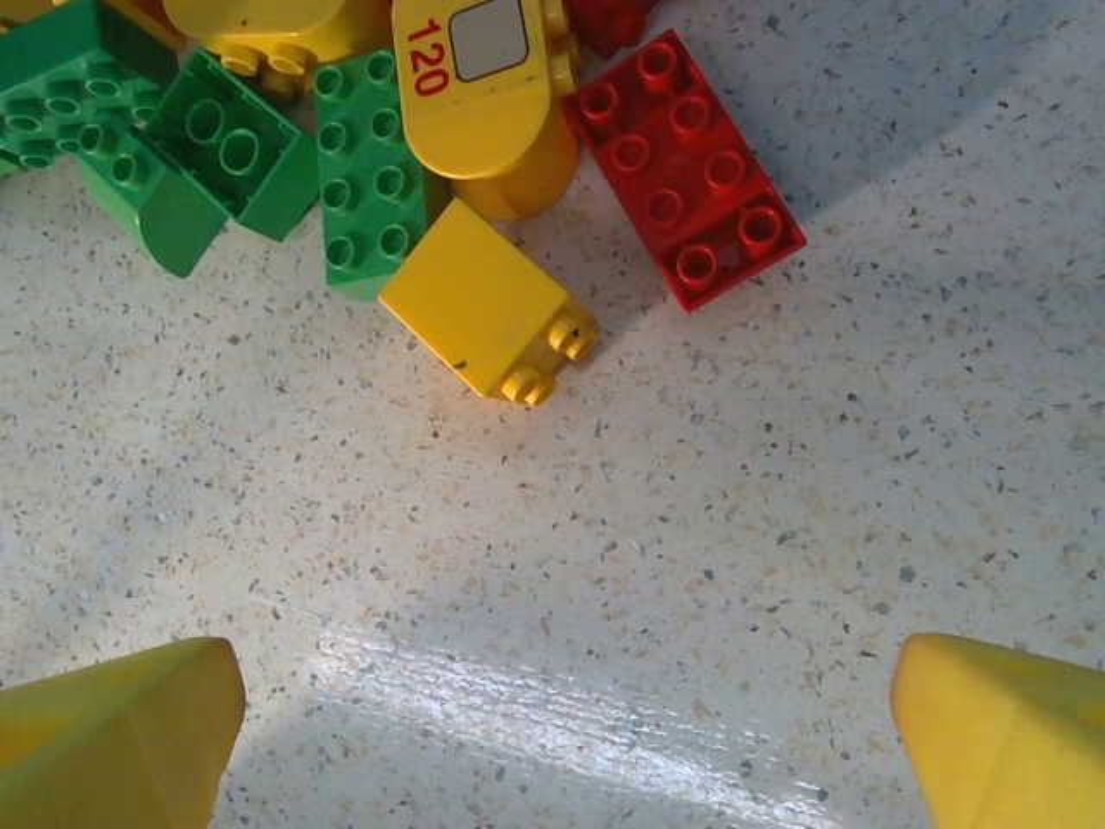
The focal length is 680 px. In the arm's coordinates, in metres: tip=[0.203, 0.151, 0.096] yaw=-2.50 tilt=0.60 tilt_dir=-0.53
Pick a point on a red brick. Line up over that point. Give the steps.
Red brick: at (693, 164)
Spot straight below the gripper: (649, 582)
Error right in the image ≈ 0.015 m
Error up in the image ≈ 0.101 m
Image right, in the arm's axes = (cos(yaw), sin(yaw)) = (cos(-2.50), sin(-2.50)) = (-0.801, -0.598)
Image up, in the arm's axes = (-sin(yaw), cos(yaw)) = (0.598, -0.801)
Move = error right × image right + error up × image up = 0.015 × (-0.801, -0.598) + 0.101 × (0.598, -0.801) = (0.048, -0.090) m
New position = tip + move = (0.203, 0.151) + (0.048, -0.090) = (0.251, 0.061) m
Distance to move = √(0.048² + (-0.090)²) = 0.102 m
Lined up before the move (within 0.02 m)? 0.102 ≥ 0.02, so no
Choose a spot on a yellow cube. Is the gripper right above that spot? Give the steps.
Yellow cube: at (473, 311)
Spot straight below the gripper: (649, 582)
Error right in the image ≈ -0.035 m
Error up in the image ≈ 0.066 m
Image right, in the arm's axes = (cos(yaw), sin(yaw)) = (cos(-2.50), sin(-2.50)) = (-0.801, -0.598)
Image up, in the arm's axes = (-sin(yaw), cos(yaw)) = (0.598, -0.801)
Move = error right × image right + error up × image up = -0.035 × (-0.801, -0.598) + 0.066 × (0.598, -0.801) = (0.068, -0.032) m
New position = tip + move = (0.203, 0.151) + (0.068, -0.032) = (0.271, 0.119) m
Distance to move = √(0.068² + (-0.032)²) = 0.075 m
Lined up (within 0.02 m)? 0.075 ≥ 0.02, so no
